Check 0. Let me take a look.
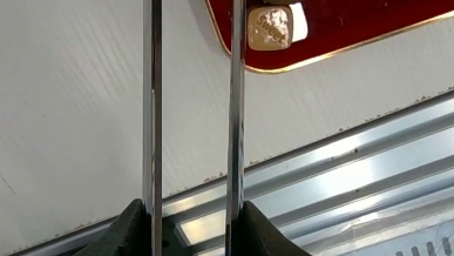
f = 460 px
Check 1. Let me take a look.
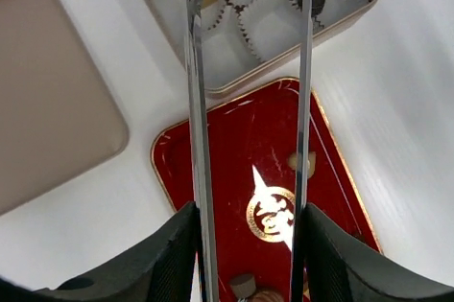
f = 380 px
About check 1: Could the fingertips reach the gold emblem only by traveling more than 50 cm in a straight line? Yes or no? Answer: No
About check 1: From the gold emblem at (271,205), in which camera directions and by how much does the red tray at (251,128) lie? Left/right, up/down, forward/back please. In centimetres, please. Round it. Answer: left 2, up 8, back 1
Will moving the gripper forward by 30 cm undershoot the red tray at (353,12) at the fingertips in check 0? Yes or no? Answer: No
